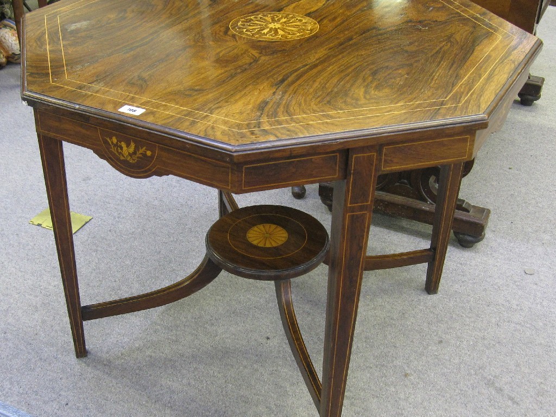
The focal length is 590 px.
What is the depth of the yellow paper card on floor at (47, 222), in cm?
218.6
